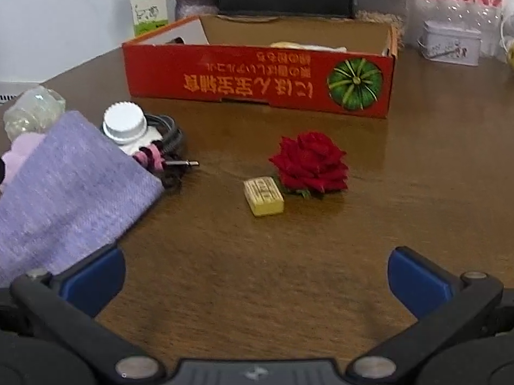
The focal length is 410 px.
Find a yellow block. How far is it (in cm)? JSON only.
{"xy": [263, 195], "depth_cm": 28.2}
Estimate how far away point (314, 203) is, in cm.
29.3
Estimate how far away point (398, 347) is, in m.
0.061
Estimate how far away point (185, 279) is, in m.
0.227
